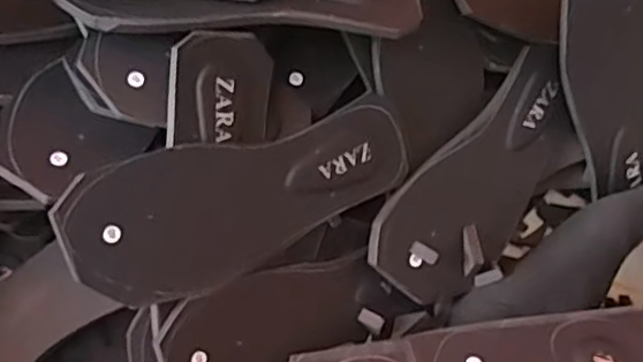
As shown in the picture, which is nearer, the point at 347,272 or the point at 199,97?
the point at 199,97

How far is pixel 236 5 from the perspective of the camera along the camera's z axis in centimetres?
46.7

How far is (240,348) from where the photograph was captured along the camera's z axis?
1.565ft

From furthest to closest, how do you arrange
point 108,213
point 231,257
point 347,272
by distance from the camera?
point 347,272
point 231,257
point 108,213

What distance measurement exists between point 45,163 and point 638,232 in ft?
1.497

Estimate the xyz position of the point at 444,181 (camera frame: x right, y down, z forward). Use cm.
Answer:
(9.9, 0.0, 54.5)

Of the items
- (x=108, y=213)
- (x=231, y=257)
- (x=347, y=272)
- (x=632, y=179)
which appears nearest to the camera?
(x=108, y=213)

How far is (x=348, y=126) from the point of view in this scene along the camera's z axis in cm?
50.9

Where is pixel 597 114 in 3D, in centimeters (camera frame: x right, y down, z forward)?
(23.4, -5.6, 57.1)

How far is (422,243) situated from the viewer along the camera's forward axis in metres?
0.532

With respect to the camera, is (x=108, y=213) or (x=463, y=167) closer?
(x=108, y=213)

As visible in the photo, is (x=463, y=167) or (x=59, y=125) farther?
(x=463, y=167)

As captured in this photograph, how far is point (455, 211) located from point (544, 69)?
0.481 feet

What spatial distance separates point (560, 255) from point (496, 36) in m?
0.196

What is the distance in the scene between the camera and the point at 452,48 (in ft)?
1.828

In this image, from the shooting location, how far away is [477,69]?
57.0cm

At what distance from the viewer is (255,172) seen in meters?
0.475

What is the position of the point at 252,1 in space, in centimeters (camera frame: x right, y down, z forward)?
(-4.8, -12.5, 47.0)

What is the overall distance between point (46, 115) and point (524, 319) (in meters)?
0.387

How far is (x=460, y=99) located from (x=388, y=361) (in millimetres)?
224

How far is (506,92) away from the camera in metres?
0.568

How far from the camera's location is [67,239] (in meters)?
0.414

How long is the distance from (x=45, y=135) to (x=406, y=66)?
0.912 ft
